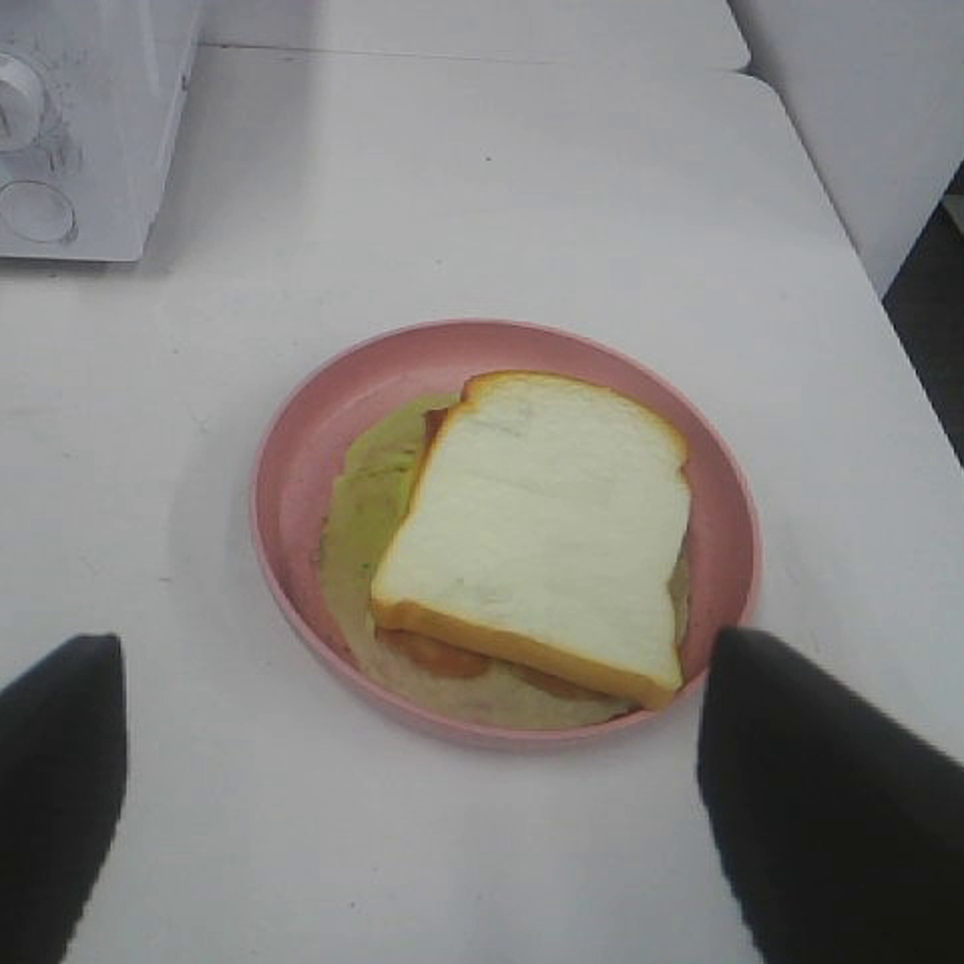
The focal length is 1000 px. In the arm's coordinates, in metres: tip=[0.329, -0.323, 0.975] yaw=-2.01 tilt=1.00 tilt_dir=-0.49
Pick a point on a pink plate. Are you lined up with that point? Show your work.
Pink plate: pixel (300, 450)
Where the gripper would land if lowered straight down: below the image
Offset right in the image ~ -0.023 m
Offset up in the image ~ 0.213 m
Image right, in the arm's axes = (cos(yaw), sin(yaw)) = (cos(-2.01), sin(-2.01)) = (-0.425, -0.905)
Image up, in the arm's axes = (-sin(yaw), cos(yaw)) = (0.905, -0.425)
Move = offset right * image right + offset up * image up = -0.023 * (-0.425, -0.905) + 0.213 * (0.905, -0.425) = (0.203, -0.070) m
Target = tip + move = (0.329, -0.323) + (0.203, -0.070) = (0.532, -0.393) m
Distance to move = sqrt(0.203**2 + (-0.070)**2) = 0.215 m
Lined up (within 0.02 m)? 0.215 >= 0.02, so no
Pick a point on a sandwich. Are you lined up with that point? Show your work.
Sandwich: pixel (545, 533)
Where the gripper would land if lowered straight down: below the image
Offset right in the image ~ 0.072 m
Offset up in the image ~ 0.149 m
Image right, in the arm's axes = (cos(yaw), sin(yaw)) = (cos(-2.01), sin(-2.01)) = (-0.425, -0.905)
Image up, in the arm's axes = (-sin(yaw), cos(yaw)) = (0.905, -0.425)
Move = offset right * image right + offset up * image up = 0.072 * (-0.425, -0.905) + 0.149 * (0.905, -0.425) = (0.104, -0.128) m
Target = tip + move = (0.329, -0.323) + (0.104, -0.128) = (0.433, -0.451) m
Distance to move = sqrt(0.104**2 + (-0.128)**2) = 0.165 m
Lined up (within 0.02 m)? 0.165 >= 0.02, so no
